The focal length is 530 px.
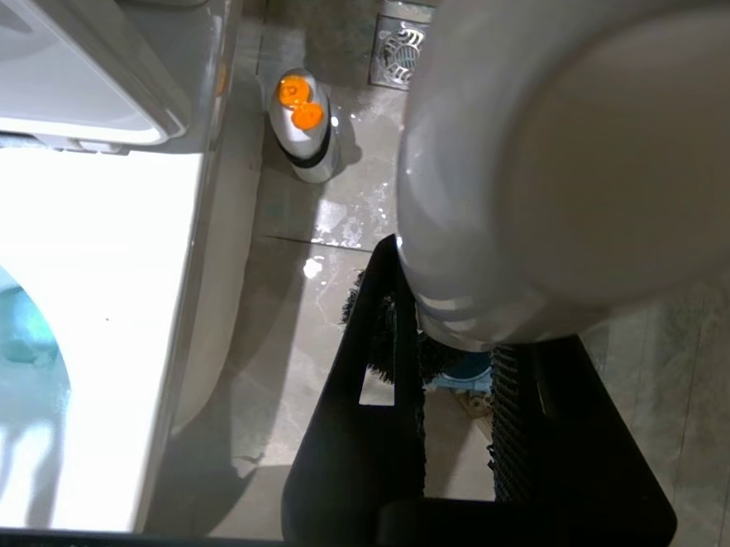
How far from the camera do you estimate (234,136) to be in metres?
0.67

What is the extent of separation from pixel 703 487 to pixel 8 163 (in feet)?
3.06

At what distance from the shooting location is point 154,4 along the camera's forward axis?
0.33 m

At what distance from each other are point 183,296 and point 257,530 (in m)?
0.55

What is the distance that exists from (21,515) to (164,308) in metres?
0.30

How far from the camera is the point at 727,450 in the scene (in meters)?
0.77

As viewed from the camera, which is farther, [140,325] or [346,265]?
[346,265]

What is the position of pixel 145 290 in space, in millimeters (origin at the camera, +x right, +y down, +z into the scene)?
(-144, 11, 362)

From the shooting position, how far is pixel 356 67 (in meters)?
0.78

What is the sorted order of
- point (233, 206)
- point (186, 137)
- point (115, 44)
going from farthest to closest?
1. point (233, 206)
2. point (186, 137)
3. point (115, 44)

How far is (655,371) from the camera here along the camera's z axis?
2.518 feet

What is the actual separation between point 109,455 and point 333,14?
65.8 cm

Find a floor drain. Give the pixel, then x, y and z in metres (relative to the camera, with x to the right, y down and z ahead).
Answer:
[400,45], at (0.052, -0.333, 0.782)

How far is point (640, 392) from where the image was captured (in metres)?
0.77

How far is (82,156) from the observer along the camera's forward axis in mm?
355

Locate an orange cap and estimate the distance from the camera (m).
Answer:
[302,124], 0.503 m

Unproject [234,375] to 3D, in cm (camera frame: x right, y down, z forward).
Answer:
(-18.7, 14.6, 78.2)

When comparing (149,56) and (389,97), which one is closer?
(149,56)

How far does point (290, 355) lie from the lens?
0.78 metres
